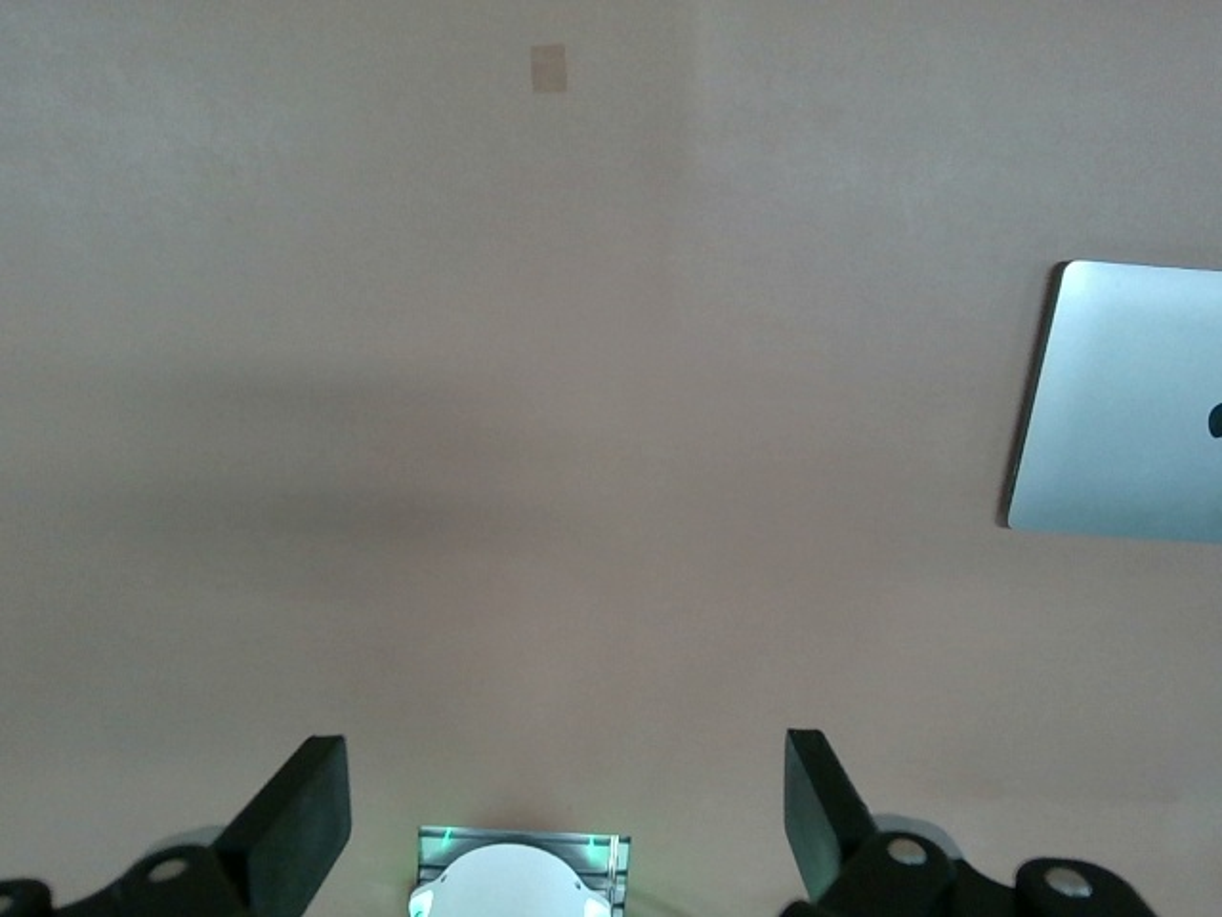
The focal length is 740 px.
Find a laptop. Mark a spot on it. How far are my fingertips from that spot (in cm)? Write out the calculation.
Where the fingertips would meet: at (570, 746), depth ~ 16.4 cm
Laptop: at (1117, 447), depth ~ 57.6 cm
Forward = object depth - fingertip depth = 57.6 - 16.4 = 41.2 cm
Right of the fingertips ~ 40.4 cm
Down from the fingertips ~ -7.7 cm
Distance = sqrt(forward**2 + right**2 + down**2) = sqrt(41.2**2 + 40.4**2 + (-7.7)**2) = 58.2 cm
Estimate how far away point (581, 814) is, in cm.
67.3
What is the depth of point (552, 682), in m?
0.635
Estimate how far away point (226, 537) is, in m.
0.595
